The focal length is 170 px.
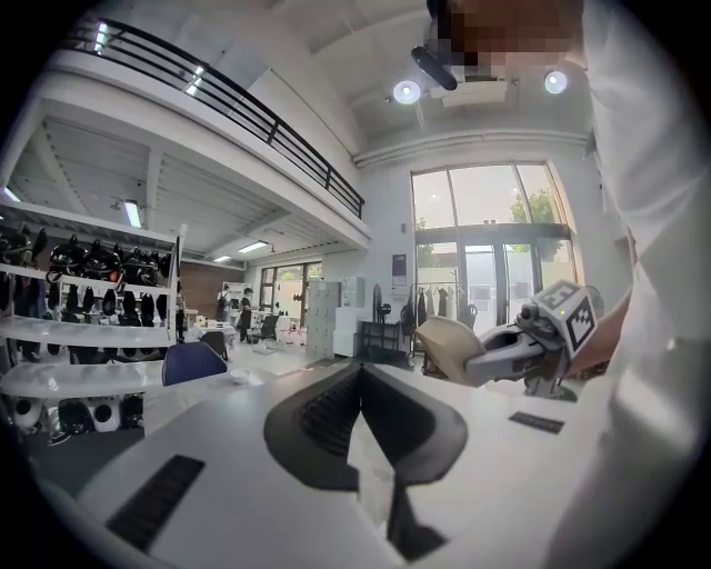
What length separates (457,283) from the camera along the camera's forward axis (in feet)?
10.289

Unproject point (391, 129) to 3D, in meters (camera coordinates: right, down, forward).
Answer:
(0.916, -4.172, 3.539)

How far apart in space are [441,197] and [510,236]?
1.803 meters

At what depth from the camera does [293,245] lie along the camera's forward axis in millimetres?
4383

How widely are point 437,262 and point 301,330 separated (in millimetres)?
3929

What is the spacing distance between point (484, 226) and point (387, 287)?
101.03 inches

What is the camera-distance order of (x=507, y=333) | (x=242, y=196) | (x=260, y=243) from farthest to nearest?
(x=260, y=243), (x=242, y=196), (x=507, y=333)

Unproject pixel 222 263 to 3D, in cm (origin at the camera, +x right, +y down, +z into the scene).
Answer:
(-441.0, -63.7, 459.7)

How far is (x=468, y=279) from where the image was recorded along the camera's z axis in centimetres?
316.6

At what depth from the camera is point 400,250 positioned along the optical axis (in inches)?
141.57

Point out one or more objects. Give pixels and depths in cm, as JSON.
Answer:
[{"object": "container", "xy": [444, 340], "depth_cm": 21.1}]

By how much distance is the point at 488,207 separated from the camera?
2989 millimetres

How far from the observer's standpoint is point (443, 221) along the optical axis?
3.460m

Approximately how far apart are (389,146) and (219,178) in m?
3.988

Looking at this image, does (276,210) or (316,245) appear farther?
(316,245)

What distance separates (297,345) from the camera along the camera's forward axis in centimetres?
420.4

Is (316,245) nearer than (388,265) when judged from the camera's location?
No

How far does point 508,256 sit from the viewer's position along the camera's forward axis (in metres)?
2.778
